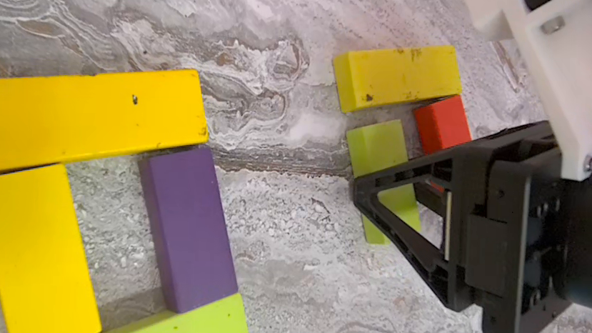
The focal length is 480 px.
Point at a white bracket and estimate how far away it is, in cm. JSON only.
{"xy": [578, 41], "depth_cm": 18.0}
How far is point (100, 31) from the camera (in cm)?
20.1
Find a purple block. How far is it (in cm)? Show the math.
Position in the image: (187, 223)
Edge pixels: (174, 153), (203, 304)
Span in pixels = √((203 - 174)² + (304 - 153)²) = 154 px
Real span ≈ 6.0 cm
Depth = focal length · real span / span in pixels = 480 · 6.0 / 154 = 18.7 cm
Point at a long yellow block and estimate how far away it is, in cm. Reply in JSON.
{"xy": [35, 119], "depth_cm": 17.2}
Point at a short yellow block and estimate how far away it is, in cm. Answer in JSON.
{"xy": [382, 77], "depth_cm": 26.4}
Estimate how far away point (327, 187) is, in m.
0.257
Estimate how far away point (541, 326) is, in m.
0.185
